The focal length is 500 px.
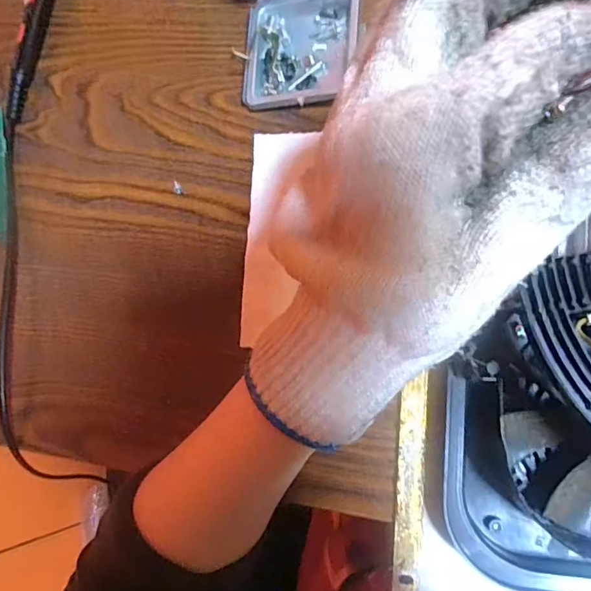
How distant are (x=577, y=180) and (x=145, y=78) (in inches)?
11.89

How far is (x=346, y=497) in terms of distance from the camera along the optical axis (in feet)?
0.895

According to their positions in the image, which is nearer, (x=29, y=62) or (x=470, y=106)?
(x=470, y=106)

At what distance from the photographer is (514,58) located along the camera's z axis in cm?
12.5

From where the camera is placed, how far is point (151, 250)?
32.6cm

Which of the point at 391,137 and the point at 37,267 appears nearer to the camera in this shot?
the point at 391,137

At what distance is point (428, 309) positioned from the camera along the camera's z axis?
13.8cm

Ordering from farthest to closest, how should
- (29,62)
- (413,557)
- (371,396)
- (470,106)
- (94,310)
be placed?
(29,62) → (94,310) → (413,557) → (371,396) → (470,106)

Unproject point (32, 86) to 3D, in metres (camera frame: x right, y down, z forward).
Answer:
(-0.180, -0.140, 0.361)

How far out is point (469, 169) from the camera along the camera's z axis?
0.428 feet

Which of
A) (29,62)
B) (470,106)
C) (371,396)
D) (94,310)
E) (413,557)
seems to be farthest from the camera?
(29,62)

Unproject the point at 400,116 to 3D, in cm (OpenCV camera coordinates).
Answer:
(2.6, -4.3, 12.9)

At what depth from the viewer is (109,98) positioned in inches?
13.86

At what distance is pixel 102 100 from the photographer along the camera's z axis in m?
0.352

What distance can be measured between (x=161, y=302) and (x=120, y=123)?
125 mm

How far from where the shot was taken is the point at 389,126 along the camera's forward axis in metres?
0.130

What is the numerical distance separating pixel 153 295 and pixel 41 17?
0.682 feet

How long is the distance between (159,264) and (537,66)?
0.248 m

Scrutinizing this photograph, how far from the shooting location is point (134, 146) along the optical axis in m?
0.343

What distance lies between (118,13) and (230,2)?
78 mm

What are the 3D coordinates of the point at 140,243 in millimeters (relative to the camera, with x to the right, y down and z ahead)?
(-100, -31, 328)

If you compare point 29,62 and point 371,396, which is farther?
point 29,62

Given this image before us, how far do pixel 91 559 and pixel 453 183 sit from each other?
0.815 ft
